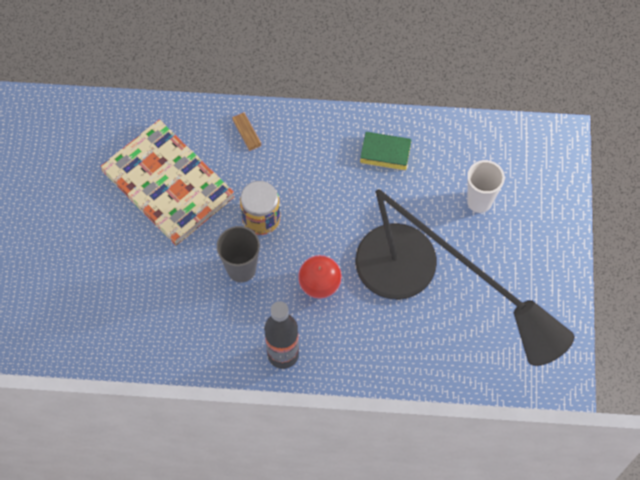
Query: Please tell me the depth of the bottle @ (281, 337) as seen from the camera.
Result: The camera is 2.24 meters from the bottle @ (281, 337).
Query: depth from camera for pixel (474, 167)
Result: 2.44 meters from the camera.
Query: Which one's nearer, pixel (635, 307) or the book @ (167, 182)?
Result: the book @ (167, 182)
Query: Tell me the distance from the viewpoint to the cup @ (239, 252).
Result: Estimated at 2.46 meters.
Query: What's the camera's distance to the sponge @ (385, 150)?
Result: Around 2.54 meters.
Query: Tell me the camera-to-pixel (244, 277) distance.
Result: It's roughly 2.42 meters from the lens.
